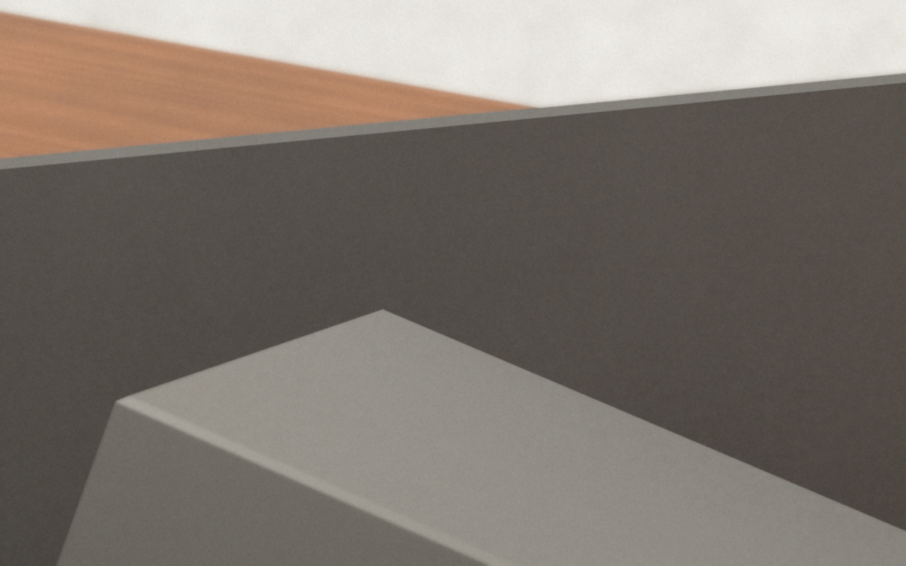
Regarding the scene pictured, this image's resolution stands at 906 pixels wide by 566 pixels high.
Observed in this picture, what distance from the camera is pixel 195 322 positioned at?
1.597 feet

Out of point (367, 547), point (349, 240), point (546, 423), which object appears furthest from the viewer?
point (349, 240)

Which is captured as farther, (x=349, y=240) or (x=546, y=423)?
(x=349, y=240)

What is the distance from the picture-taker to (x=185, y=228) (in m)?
0.483

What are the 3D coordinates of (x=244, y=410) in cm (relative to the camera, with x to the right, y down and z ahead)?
(-2.0, 1.2, 35.8)

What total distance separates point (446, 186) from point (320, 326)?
2.5 cm

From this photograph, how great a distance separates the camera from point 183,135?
36.57 inches

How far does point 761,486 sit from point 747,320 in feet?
0.349

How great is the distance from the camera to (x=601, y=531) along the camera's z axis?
0.363 meters

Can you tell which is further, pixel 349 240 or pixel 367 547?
pixel 349 240

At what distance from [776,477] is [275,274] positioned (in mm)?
96

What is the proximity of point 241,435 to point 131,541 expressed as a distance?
0.014 meters

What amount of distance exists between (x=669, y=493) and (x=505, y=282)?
0.373 ft

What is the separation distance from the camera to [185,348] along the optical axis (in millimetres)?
487

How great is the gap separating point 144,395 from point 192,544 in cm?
1.5

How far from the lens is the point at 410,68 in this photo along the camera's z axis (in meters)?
2.877

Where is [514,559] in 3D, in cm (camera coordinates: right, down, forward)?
(0.6, 2.5, 34.1)

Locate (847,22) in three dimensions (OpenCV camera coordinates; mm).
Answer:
(301, -198, 2834)

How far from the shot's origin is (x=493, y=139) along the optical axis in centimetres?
49.3

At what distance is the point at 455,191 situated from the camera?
0.494 metres

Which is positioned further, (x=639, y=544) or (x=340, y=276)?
(x=340, y=276)

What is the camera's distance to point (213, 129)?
0.934 metres

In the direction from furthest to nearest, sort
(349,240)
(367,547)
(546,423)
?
(349,240) → (546,423) → (367,547)
